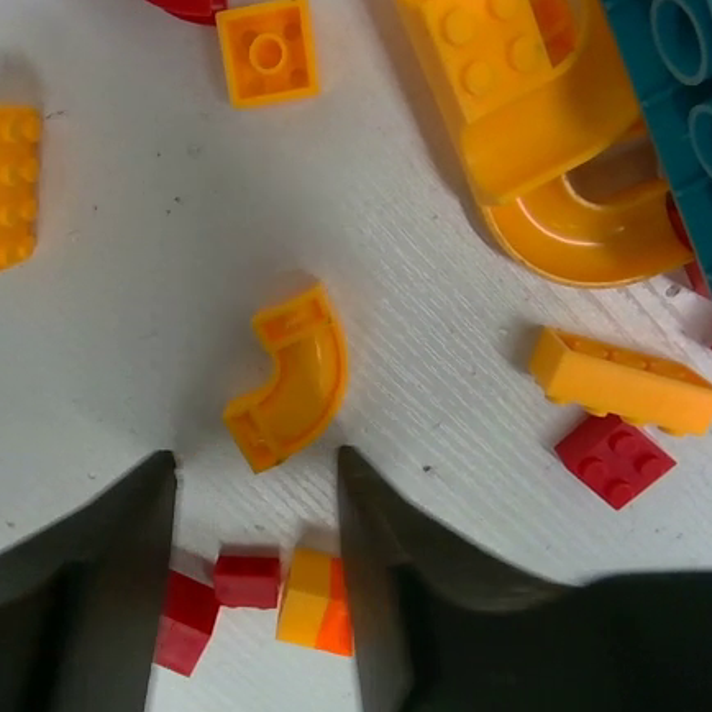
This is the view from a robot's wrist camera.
Let's figure out how wide the small red brick seen at [241, 573] is. I need it in metres.
=> 0.015 metres.
Estimate depth: the small red brick seen at [241, 573]. I need it in metres.
=> 0.159 metres.
